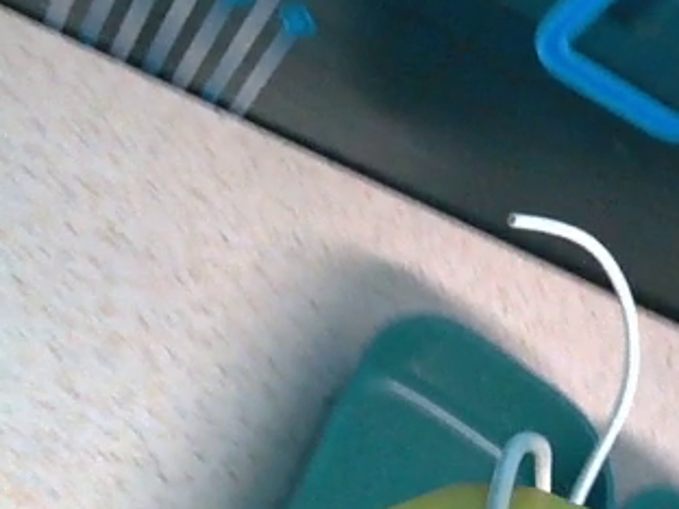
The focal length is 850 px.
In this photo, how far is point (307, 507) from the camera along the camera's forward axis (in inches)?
16.99

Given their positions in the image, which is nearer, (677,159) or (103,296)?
(103,296)

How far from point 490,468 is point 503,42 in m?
0.245

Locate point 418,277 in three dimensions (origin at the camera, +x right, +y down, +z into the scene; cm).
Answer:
(5.2, 1.4, 54.3)

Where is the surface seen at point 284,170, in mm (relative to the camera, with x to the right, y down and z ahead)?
(-32, -52, 530)

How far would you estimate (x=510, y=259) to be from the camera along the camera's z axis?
0.591 metres

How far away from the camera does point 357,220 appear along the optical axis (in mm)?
540

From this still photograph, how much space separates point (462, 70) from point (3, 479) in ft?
1.002

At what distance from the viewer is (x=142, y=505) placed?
402 mm

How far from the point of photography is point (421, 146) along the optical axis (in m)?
0.536

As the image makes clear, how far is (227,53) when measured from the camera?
497mm

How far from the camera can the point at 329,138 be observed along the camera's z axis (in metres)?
0.542

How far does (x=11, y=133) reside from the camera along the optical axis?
45.8 cm

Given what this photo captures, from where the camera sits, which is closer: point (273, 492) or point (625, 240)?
point (273, 492)

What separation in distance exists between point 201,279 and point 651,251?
32.0 cm

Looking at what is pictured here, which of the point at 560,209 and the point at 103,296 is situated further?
the point at 560,209

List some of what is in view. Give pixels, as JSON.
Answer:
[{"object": "white cable", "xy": [630, 338]}]

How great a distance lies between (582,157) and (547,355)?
0.138 meters
